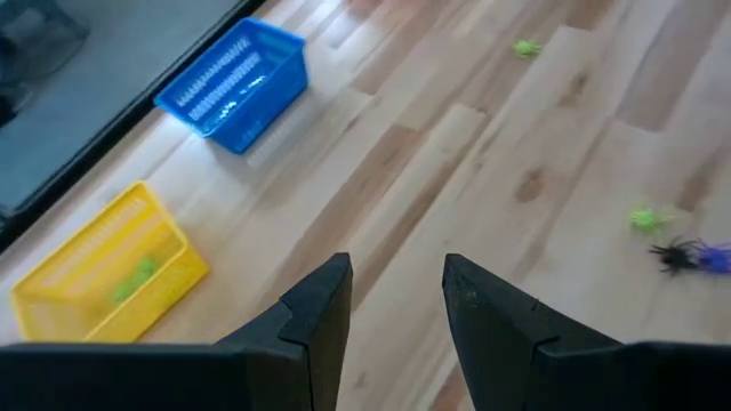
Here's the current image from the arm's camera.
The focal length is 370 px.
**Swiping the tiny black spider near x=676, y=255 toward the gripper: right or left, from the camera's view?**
left

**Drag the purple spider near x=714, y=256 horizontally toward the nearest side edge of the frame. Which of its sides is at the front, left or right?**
right

